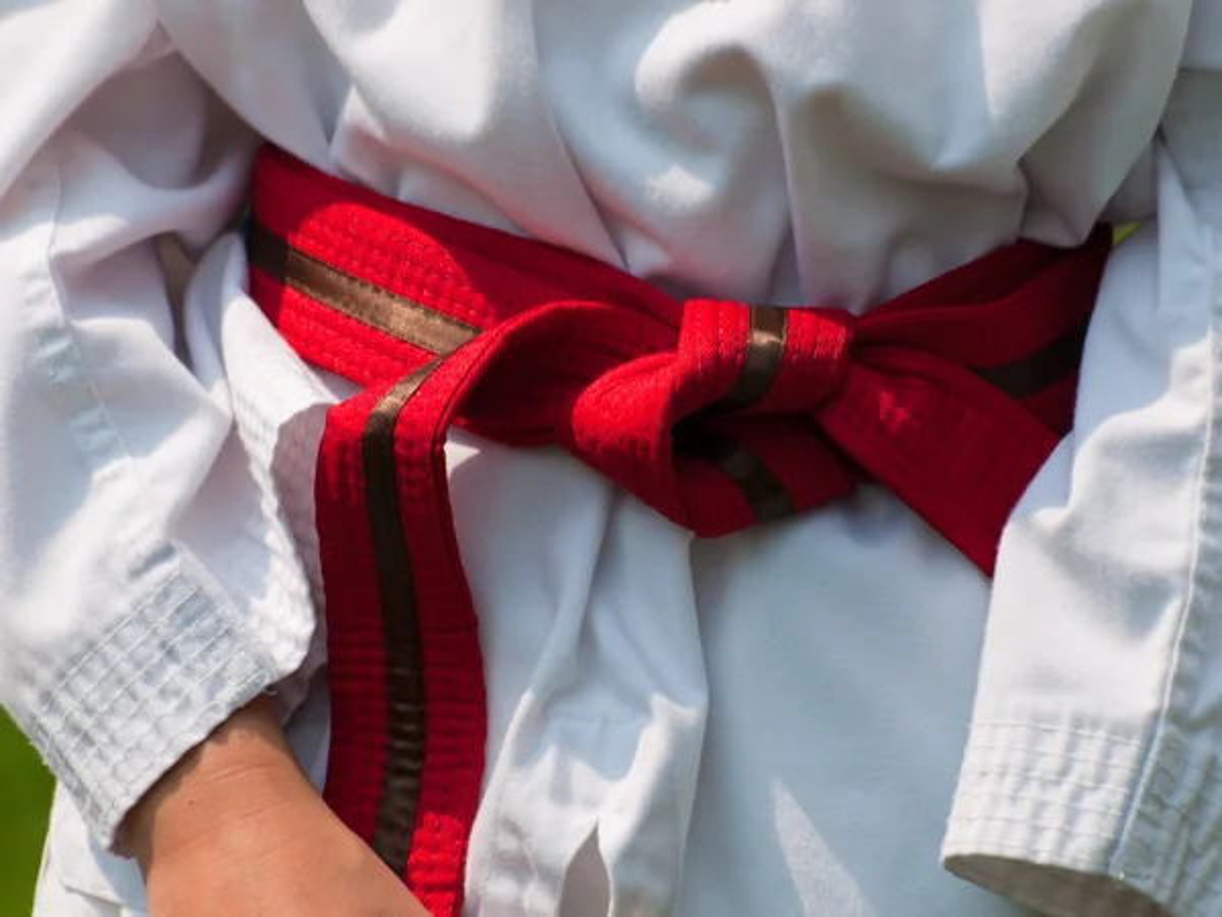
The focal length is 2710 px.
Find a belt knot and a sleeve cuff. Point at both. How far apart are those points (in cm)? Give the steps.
Belt knot: at (760, 357), depth ≈ 74.4 cm
Sleeve cuff: at (147, 697), depth ≈ 74.6 cm
Difference in the image plane ≈ 19.3 cm
Depth difference = 74.6 - 74.4 = 0.2 cm
Straight-line distance = √(difference in the image plane² + depth difference²) = √(19.3² + 0.2²) = 19.3 cm
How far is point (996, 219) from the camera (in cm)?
77.4
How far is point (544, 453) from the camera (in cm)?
77.0
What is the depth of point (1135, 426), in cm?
73.1
